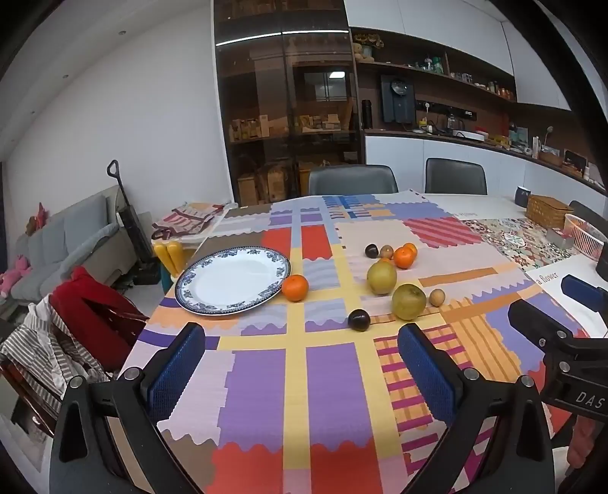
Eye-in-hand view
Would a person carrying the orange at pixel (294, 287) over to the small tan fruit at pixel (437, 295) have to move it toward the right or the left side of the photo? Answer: right
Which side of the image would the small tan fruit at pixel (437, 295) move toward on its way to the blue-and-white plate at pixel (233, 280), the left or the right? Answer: left
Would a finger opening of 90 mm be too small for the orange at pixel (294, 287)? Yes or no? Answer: No.
